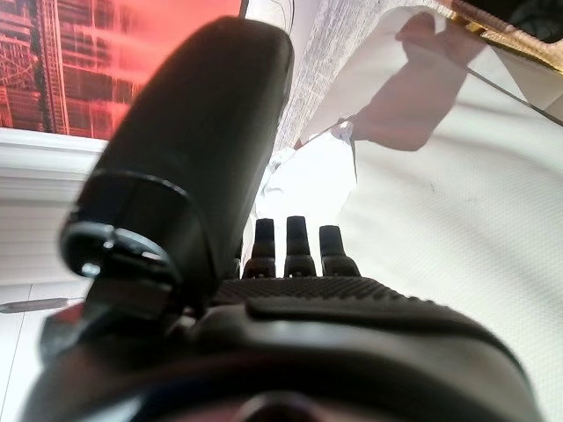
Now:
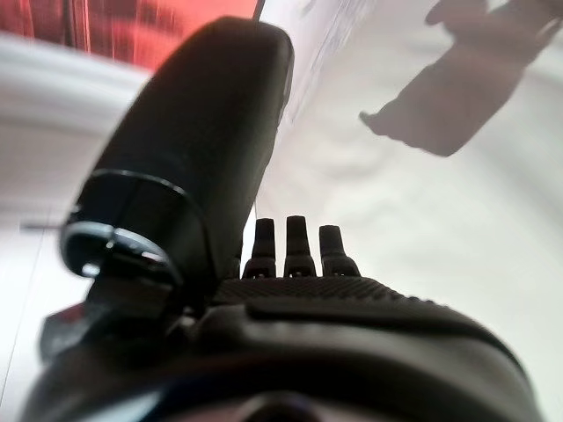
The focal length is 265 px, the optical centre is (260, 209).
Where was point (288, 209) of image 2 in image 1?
hidden
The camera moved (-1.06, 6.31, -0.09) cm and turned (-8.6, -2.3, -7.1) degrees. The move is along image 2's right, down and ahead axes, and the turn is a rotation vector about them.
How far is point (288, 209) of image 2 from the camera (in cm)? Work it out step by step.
In image 1: hidden, so can't triangulate
Depth ≈ 51.0 cm
